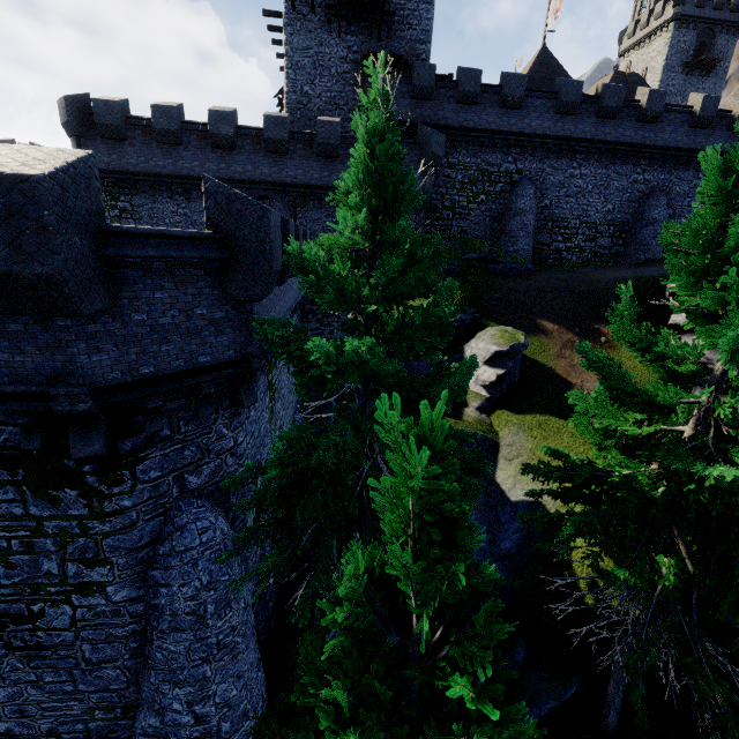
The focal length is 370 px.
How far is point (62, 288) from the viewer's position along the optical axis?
4.98 metres

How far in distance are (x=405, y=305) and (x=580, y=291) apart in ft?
58.1

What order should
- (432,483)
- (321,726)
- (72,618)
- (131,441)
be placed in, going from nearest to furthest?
(432,483)
(321,726)
(131,441)
(72,618)

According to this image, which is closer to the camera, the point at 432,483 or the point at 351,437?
the point at 432,483

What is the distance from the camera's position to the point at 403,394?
733 cm

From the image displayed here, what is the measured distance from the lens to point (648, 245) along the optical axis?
2756cm

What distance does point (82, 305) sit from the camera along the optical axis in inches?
207

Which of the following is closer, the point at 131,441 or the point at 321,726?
the point at 321,726

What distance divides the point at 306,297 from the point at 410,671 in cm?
2356

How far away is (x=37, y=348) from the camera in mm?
5797

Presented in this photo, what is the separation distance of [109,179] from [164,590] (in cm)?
2396

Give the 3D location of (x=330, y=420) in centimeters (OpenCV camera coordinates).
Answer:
(-244, 324, 2328)

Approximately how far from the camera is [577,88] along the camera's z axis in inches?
952

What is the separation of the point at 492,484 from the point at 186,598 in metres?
9.60

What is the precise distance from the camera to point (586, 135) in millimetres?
25609

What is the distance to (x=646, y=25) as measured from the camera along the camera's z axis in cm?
5294

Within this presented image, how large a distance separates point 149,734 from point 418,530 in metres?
10.8

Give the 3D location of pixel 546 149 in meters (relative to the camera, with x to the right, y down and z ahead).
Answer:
(12.46, -15.46, 25.97)

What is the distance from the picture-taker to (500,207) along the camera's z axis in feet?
88.8

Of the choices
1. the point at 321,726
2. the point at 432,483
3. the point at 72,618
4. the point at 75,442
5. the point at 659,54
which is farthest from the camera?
the point at 659,54

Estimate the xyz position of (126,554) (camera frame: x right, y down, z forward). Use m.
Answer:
(-5.13, 3.91, 7.80)

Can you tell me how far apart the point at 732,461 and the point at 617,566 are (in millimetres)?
2441

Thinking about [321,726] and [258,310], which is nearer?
[321,726]
